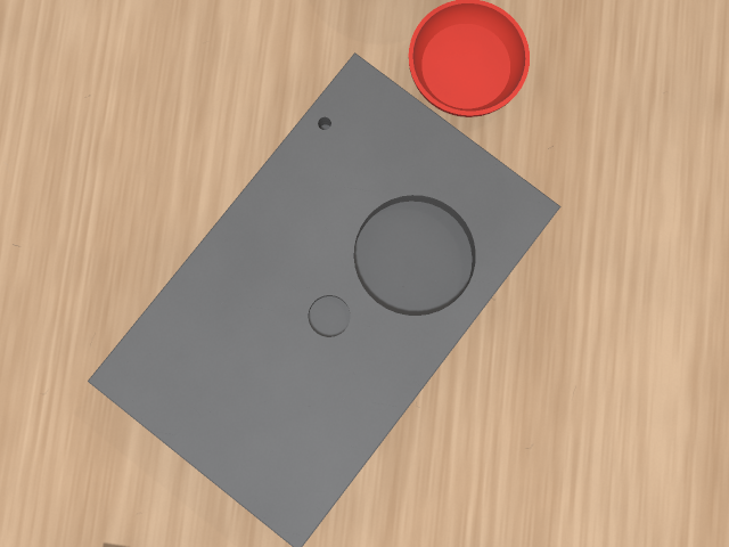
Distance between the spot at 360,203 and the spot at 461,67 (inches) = 3.6
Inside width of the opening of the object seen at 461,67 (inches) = 1.9
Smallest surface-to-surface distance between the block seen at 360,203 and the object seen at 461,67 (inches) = 0.4
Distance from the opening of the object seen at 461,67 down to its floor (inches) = 0.4
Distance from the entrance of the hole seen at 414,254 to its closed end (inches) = 0.4
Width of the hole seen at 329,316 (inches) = 0.6
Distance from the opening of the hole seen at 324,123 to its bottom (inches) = 0.4
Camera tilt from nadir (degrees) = 8
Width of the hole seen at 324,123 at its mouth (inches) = 0.2
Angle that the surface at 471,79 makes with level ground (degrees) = 0
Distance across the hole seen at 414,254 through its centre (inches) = 1.9
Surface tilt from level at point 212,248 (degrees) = 0
